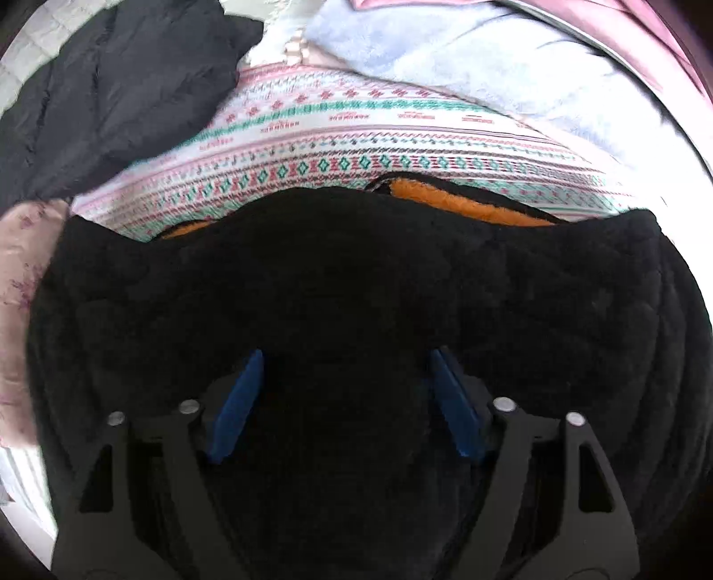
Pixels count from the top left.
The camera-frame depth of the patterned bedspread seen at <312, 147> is 22 cm.
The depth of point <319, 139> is 22 cm.
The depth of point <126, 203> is 22 cm.
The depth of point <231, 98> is 25 cm.
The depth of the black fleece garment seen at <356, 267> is 12 cm.
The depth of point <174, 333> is 12 cm.
